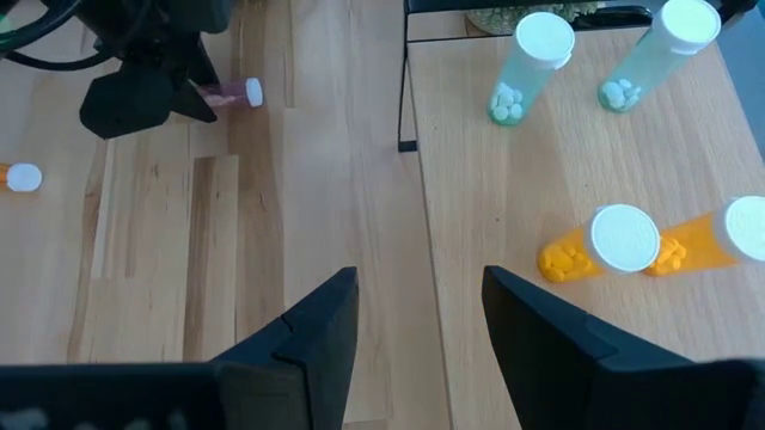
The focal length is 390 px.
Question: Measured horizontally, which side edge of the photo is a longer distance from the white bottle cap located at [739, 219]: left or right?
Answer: Left

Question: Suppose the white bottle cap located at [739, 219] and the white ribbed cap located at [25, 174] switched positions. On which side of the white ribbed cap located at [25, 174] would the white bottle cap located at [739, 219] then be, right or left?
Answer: Left

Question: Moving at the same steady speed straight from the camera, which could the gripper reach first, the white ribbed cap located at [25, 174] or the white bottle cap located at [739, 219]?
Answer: The white bottle cap

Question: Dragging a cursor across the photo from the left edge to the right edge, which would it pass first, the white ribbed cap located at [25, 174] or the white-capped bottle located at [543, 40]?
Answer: The white ribbed cap

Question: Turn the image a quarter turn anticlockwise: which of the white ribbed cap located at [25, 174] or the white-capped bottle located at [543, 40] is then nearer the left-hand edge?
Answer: The white-capped bottle

